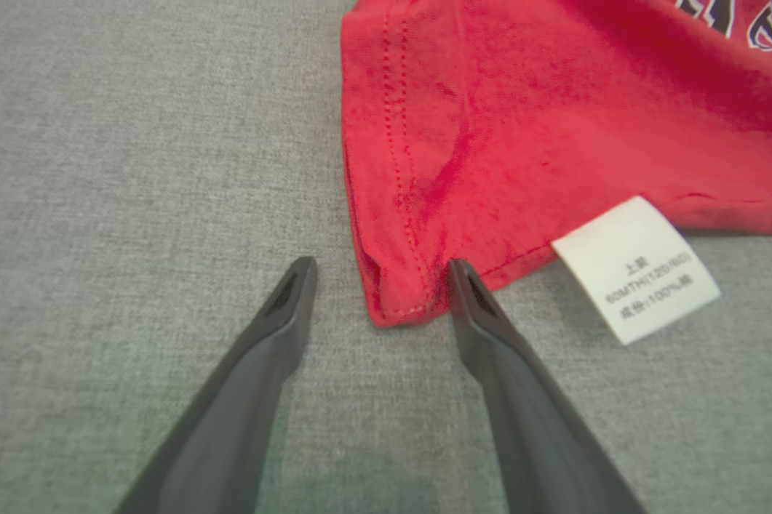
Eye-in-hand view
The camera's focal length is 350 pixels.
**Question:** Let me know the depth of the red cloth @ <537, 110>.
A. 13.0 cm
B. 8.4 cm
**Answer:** A

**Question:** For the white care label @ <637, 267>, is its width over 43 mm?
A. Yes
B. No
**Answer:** B

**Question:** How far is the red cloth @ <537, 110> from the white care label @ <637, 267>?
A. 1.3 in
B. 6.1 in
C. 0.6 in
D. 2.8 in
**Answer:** D

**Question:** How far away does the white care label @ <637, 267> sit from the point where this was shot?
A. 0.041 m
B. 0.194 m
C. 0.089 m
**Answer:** C

